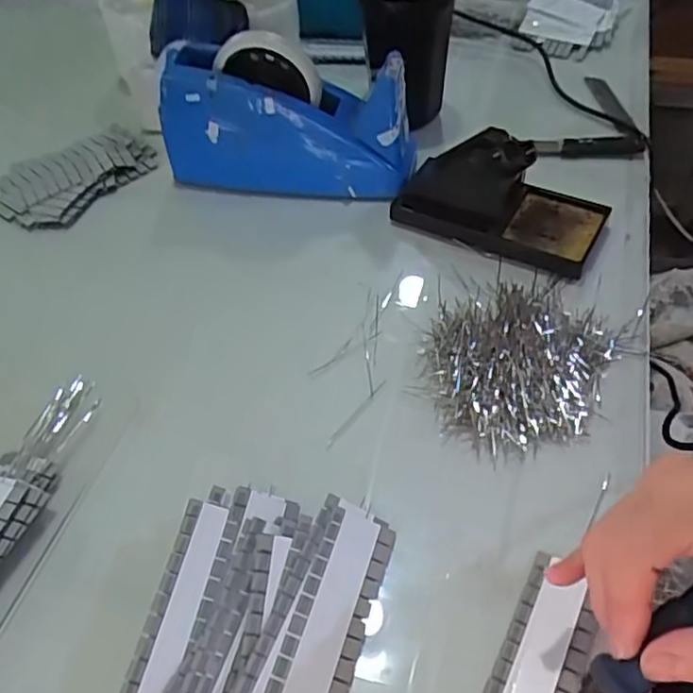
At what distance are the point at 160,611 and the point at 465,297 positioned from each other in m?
0.30

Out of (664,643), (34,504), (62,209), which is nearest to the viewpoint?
(664,643)

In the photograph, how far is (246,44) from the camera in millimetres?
518

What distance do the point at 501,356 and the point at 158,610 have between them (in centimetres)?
26.2

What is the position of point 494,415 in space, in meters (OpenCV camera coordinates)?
(0.094, 0.044, 0.424)

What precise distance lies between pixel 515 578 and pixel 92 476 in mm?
263

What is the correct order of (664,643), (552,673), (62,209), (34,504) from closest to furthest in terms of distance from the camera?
1. (664,643)
2. (552,673)
3. (34,504)
4. (62,209)

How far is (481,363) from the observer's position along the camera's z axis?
44.7 centimetres

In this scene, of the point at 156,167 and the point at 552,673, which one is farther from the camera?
the point at 156,167

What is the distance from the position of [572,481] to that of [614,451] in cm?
3.3

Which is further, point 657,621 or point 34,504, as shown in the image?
point 34,504

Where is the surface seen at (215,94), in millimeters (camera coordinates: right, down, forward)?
(-104, -199, 529)

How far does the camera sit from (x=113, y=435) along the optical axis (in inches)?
17.42

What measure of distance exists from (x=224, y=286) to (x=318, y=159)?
14.3 centimetres

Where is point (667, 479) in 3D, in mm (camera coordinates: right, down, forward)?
(129, 54, 270)

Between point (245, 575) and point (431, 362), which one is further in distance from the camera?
point (431, 362)

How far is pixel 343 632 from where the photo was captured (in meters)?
0.35

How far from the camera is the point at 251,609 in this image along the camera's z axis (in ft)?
1.12

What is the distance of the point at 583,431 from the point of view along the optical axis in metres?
0.42

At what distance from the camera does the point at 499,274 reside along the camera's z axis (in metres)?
0.51

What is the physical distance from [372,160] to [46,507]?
35.6 cm

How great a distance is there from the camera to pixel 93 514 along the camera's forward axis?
0.41 meters

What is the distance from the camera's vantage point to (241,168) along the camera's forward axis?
22.53 inches
